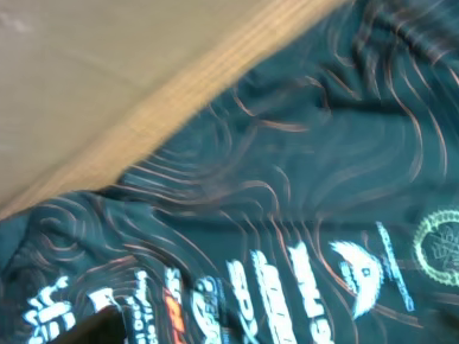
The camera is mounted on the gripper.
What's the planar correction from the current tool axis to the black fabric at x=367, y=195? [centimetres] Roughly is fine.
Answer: You'd move 6 cm right and 4 cm down.
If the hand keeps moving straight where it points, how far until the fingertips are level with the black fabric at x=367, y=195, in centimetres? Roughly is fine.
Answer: 16 cm in the pointing direction.
